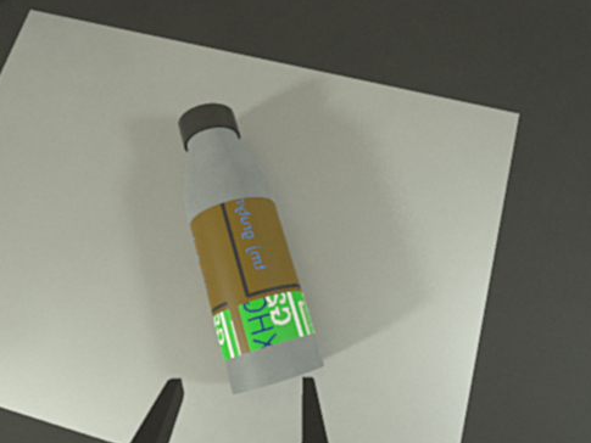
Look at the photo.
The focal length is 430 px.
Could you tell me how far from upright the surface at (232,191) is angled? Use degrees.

78 degrees.

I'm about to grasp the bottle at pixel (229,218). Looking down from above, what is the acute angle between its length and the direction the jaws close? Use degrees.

74 degrees.

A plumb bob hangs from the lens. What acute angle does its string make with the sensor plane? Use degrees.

73 degrees.

